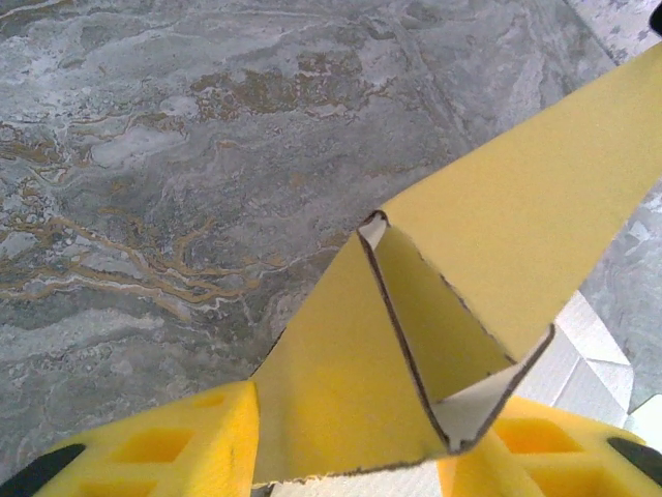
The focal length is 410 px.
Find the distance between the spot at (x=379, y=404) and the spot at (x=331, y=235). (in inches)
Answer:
Straight line: 5.9 inches.
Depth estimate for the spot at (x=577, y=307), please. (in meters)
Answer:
Somewhere near 0.286 meters.
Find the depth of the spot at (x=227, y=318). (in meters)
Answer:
0.171 meters from the camera.
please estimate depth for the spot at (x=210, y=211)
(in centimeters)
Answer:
About 18.3 centimeters from the camera.
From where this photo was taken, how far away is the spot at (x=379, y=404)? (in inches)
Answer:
Roughly 2.5 inches from the viewpoint.
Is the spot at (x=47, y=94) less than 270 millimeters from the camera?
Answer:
Yep.
